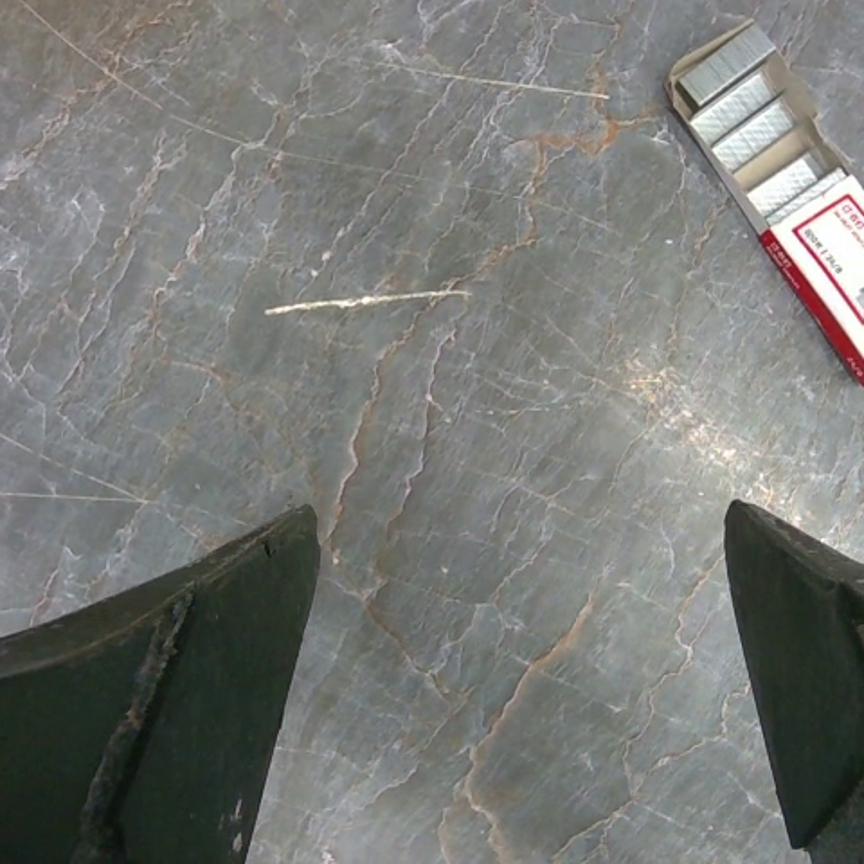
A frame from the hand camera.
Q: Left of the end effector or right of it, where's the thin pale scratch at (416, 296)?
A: left
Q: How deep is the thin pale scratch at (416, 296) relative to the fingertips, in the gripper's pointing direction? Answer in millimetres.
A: about 114 mm
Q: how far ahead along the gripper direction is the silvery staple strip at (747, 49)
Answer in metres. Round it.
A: about 0.19 m
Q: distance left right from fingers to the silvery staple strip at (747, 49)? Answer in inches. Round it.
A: right: 3 in
